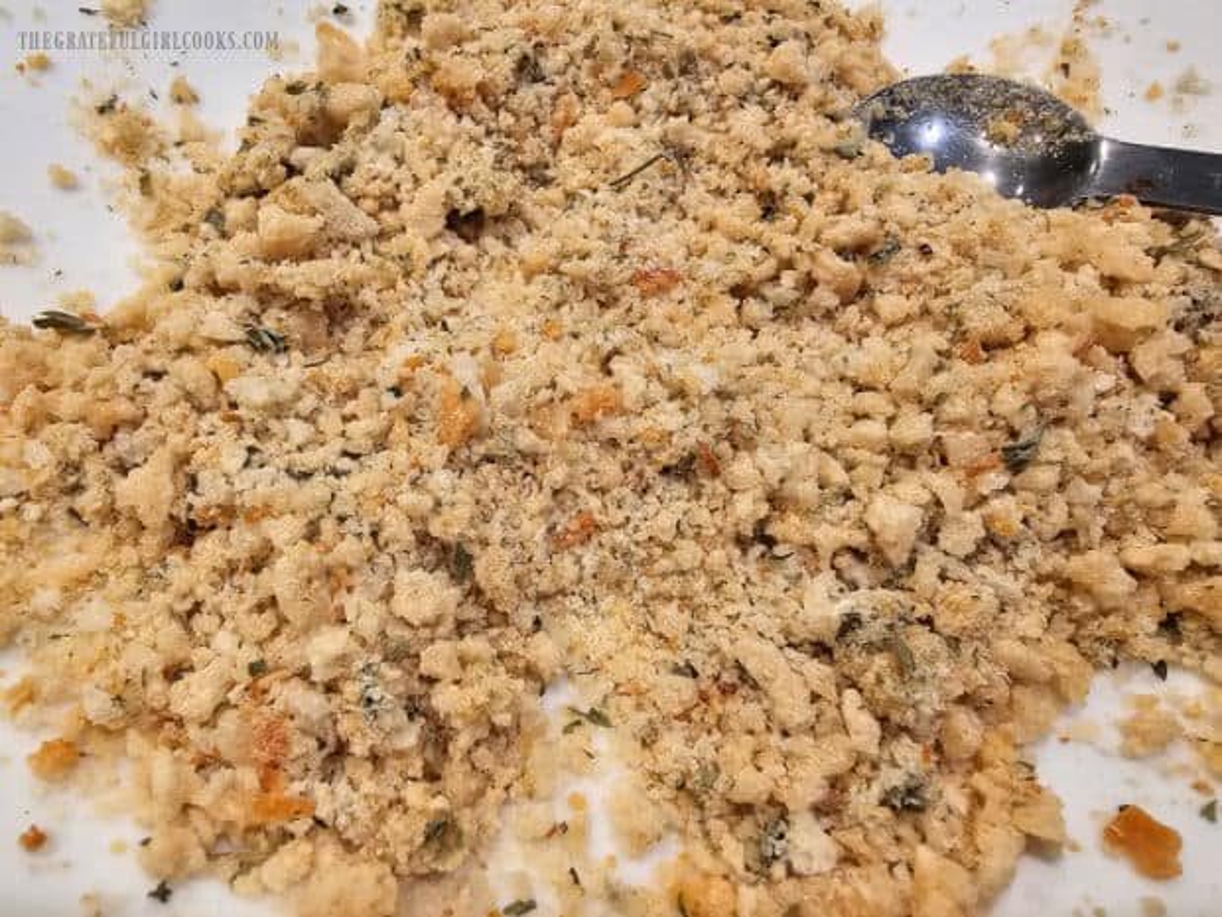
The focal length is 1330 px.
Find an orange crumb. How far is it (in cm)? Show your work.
Location: (1146, 843)
Endpoints: (1112, 819), (1179, 872)
Size in pixels = √((1179 - 1112)² + (872 - 819)²) = 85 px
Actual size ≈ 1.1 cm
Depth = focal length · actual size / size in pixels = 1330 · 1.1 / 85 = 17.2 cm
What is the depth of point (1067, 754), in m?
0.177
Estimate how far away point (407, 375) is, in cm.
18.0
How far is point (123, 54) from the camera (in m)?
0.222
